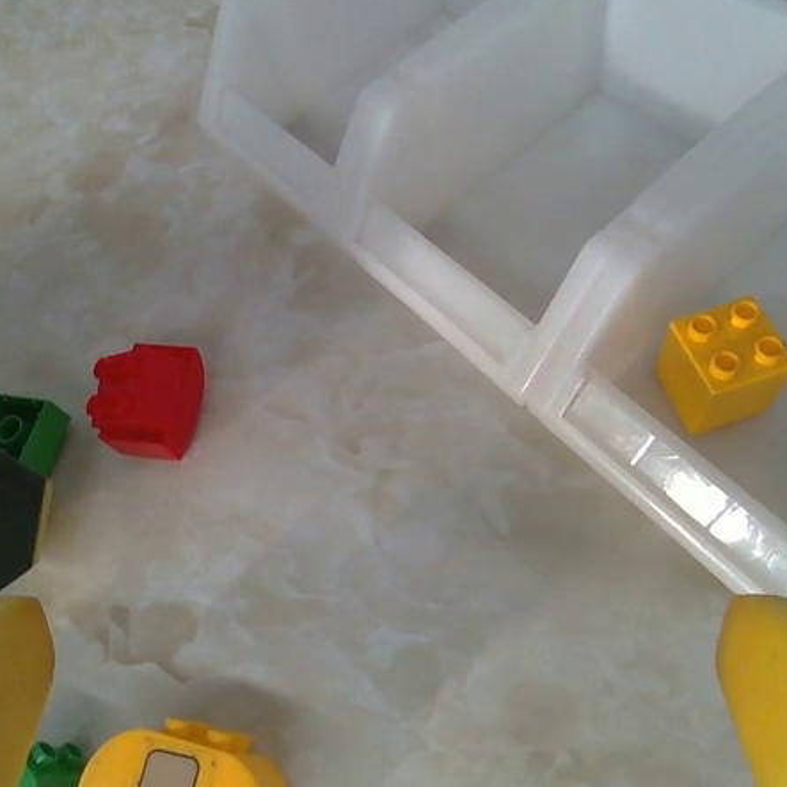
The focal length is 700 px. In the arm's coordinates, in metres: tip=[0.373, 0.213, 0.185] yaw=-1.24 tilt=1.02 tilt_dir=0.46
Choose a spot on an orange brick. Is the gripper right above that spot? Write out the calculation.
Orange brick: pixel (725, 363)
Where the gripper would land: (486, 731)
Offset right in the image: about 0.095 m
Offset up in the image: about 0.110 m
Image right, in the arm's axes = (cos(yaw), sin(yaw)) = (cos(-1.24), sin(-1.24)) = (0.325, -0.946)
Image up, in the arm's axes = (-sin(yaw), cos(yaw)) = (0.946, 0.325)
Move = offset right * image right + offset up * image up = 0.095 * (0.325, -0.946) + 0.110 * (0.946, 0.325) = (0.135, -0.054) m
Goal = tip + move = (0.373, 0.213) + (0.135, -0.054) = (0.508, 0.159) m
Length of the move = sqrt(0.135^2 + (-0.054)^2) = 0.145 m
Lined up (within 0.02 m)? 0.145 >= 0.02, so no
